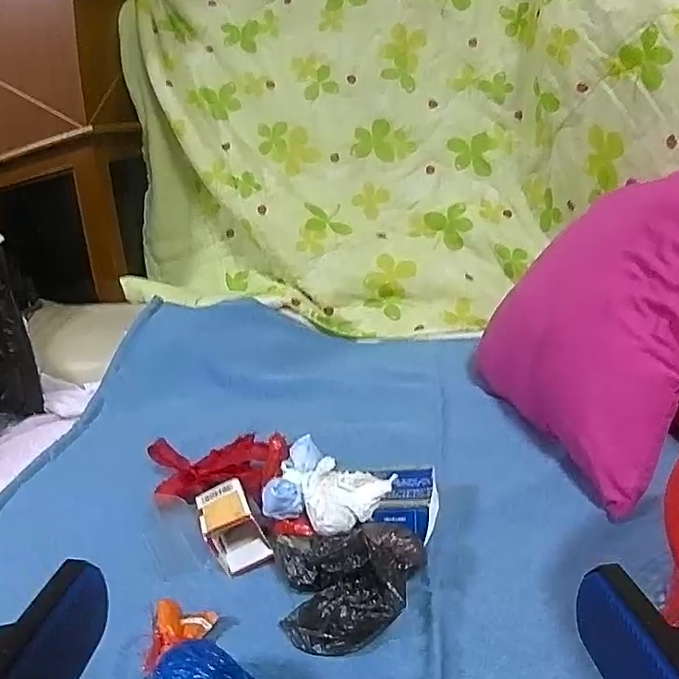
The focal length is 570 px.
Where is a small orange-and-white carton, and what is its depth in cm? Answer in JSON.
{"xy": [232, 528], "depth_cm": 47.9}
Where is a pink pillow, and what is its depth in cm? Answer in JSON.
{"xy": [625, 320], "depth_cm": 47.8}
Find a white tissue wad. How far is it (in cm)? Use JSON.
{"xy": [343, 491], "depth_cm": 45.7}
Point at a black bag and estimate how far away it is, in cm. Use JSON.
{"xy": [352, 578], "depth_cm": 40.7}
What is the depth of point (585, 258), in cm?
56.6
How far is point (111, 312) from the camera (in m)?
1.049
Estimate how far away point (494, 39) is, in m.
0.956
